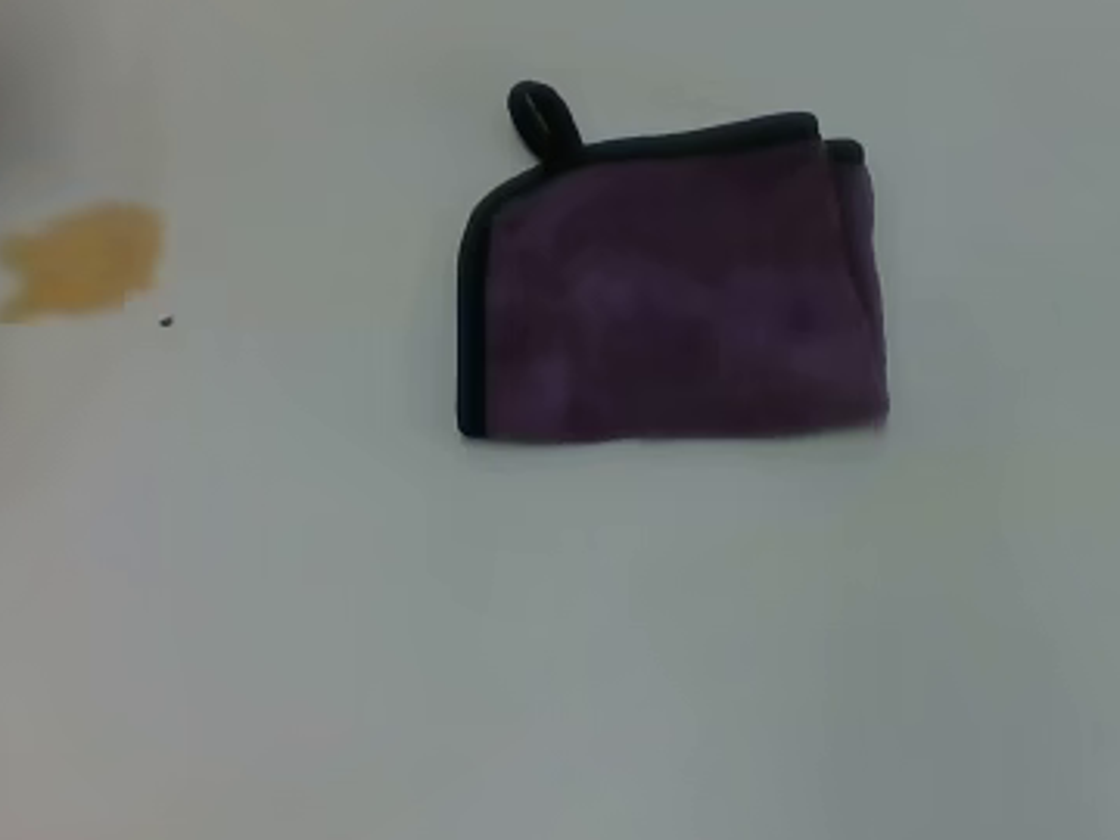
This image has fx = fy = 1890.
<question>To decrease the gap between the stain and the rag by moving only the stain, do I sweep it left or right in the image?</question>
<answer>Right.</answer>
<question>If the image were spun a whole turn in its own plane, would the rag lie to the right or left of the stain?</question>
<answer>Right.</answer>
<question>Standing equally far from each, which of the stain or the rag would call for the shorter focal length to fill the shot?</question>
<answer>The rag.</answer>
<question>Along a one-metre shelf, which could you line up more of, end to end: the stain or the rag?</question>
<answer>The stain.</answer>
